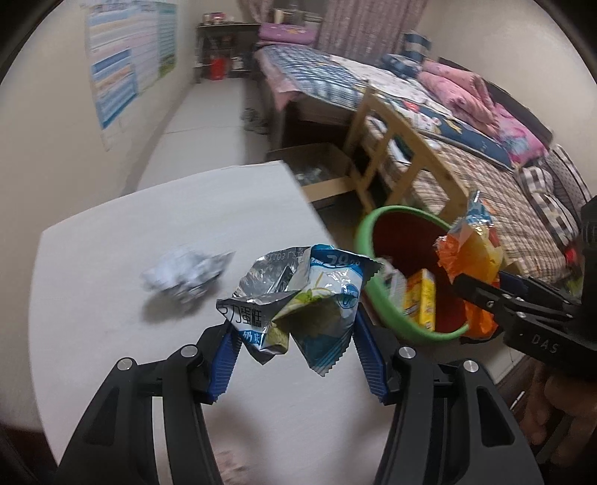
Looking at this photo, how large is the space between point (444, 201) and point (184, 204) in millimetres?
615

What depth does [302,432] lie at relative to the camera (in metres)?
0.191

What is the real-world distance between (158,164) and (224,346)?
1.304m

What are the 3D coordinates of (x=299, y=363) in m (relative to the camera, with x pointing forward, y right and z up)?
(0.236, 0.000, -0.125)

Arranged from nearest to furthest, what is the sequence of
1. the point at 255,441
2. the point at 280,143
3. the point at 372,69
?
the point at 255,441, the point at 280,143, the point at 372,69

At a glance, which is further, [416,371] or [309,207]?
[309,207]

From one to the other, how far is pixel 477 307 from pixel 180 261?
0.280m

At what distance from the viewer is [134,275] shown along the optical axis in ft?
0.822

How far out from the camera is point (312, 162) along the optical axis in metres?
0.901

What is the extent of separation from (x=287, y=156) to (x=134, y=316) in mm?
749

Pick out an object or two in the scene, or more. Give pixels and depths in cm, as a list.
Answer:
- crumpled silver wrapper [183,272]: 22.3 cm
- bin [364,239]: 30.3 cm
- white table [112,243]: 26.7 cm
- crumpled blue-and-silver snack wrapper [299,299]: 8.9 cm

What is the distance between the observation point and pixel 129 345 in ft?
0.664

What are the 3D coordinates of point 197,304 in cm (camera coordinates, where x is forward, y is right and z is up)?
(25.2, -12.2, -6.3)

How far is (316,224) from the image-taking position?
1.150ft

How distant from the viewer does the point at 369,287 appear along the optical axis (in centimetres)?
27.5

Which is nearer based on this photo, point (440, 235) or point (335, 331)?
point (335, 331)

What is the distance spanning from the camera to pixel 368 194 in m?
0.774

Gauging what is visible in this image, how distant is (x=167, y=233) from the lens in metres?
0.295
